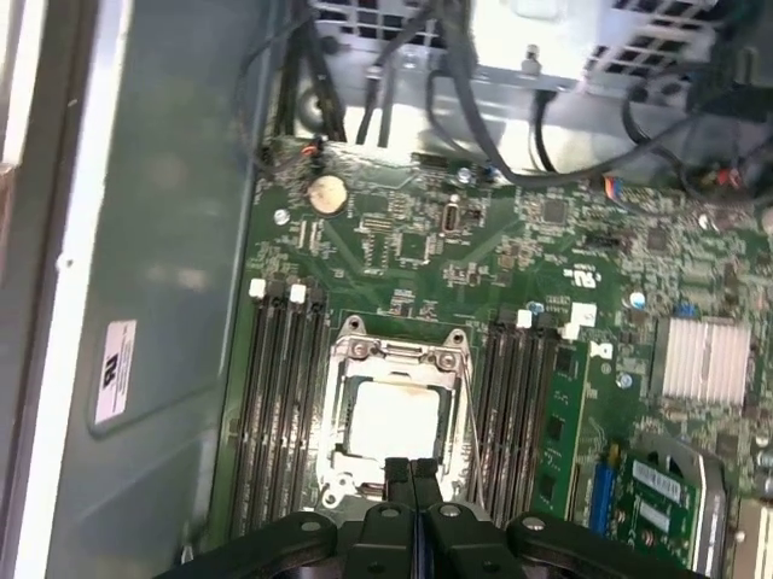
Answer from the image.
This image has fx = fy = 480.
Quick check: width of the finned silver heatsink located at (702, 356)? 4.7 centimetres
